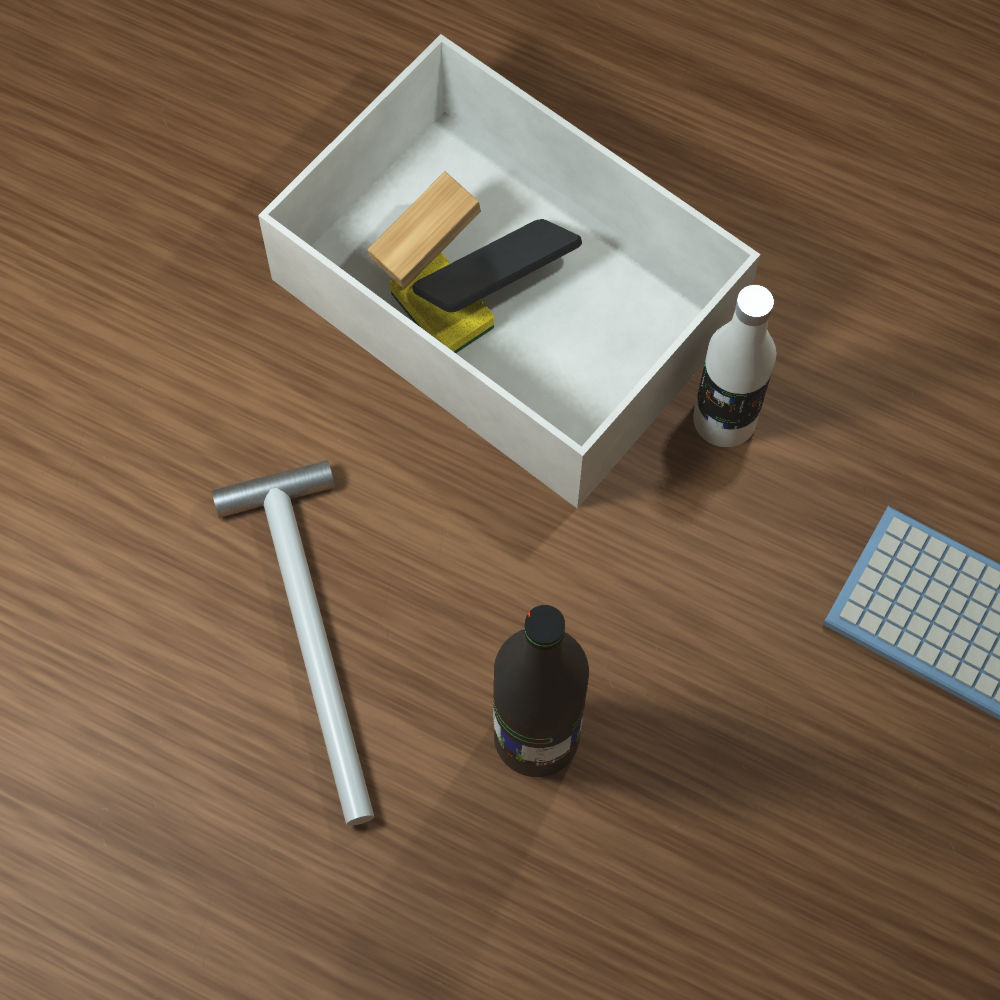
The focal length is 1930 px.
Give me the depth of the phone at (496, 265). Measure in feet. Just the number.
6.0
Is the hammer at (306, 616) in excess of 3 ft from the lens? (yes/no)
Yes
Distance, the bottle at (736, 372) to the hammer at (306, 616), in feet? Just the number.
1.4
what is distance of the spot at pixel (501, 198) to the camera
Measure in feet. Just the number.
6.3
What depth would a depth sensor at the camera report for the bottle at (736, 372), in feet? Just the number.
5.5
